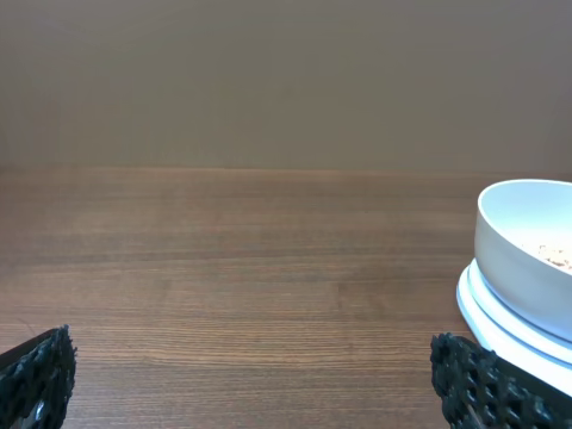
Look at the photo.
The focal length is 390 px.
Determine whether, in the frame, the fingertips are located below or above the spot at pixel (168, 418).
above
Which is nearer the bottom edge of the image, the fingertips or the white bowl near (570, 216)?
the fingertips
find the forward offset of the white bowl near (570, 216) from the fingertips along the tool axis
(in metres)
0.241 m
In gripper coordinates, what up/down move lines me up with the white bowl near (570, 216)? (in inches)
3.2 in down
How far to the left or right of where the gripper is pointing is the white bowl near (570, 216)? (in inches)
10.9 in right
